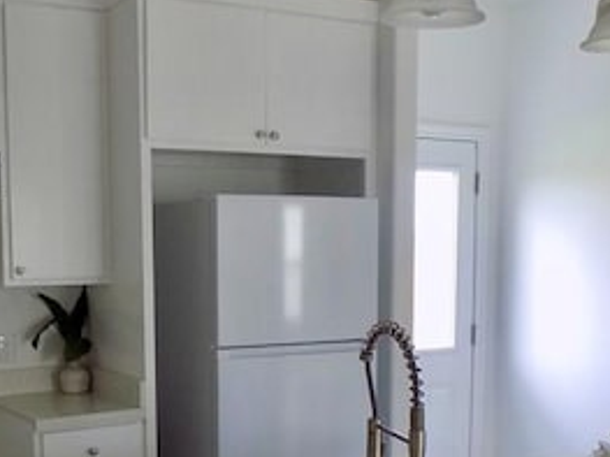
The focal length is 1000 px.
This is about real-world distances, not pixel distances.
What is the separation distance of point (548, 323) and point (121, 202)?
7.87 feet

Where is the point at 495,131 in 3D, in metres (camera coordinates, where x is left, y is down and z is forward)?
(-0.98, -0.49, 5.29)

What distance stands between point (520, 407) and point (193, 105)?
8.41 ft

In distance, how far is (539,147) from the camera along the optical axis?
510 centimetres

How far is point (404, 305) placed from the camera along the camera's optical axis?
13.2 feet

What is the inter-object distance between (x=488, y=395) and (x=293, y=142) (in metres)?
2.16

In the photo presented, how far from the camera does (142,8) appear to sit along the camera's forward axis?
3532 mm

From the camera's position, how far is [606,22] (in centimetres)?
226

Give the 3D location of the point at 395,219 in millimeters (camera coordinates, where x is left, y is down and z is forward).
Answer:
(-357, -31, 3998)

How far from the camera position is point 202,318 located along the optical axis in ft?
11.5

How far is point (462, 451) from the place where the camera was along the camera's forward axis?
5.23 meters

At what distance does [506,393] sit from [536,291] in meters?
0.58

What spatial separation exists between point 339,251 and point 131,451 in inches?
41.5

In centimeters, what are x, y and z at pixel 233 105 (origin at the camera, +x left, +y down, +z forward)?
(26, -44, 370)

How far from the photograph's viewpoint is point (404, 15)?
214 cm

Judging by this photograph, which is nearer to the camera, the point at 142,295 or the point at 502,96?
the point at 142,295

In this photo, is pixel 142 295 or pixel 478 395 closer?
pixel 142 295

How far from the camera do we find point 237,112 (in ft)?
12.2

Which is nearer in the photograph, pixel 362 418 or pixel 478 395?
pixel 362 418

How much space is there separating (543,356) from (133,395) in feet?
7.67

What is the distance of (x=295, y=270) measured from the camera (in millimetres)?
3612
